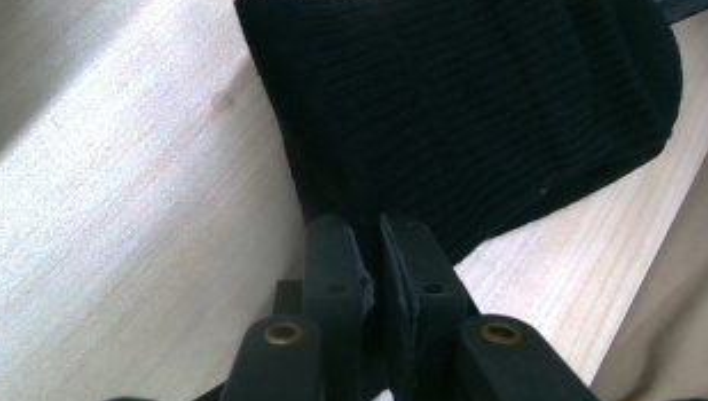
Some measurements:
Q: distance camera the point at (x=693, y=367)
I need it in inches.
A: 11.8in
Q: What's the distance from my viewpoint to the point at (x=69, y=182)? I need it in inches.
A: 4.4in
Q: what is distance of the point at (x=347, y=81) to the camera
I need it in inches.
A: 4.2in
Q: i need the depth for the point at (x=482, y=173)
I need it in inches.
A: 4.8in
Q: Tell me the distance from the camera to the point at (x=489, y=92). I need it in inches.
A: 4.9in
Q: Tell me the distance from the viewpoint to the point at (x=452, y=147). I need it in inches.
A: 4.6in
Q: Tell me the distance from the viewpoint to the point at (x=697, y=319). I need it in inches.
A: 11.9in
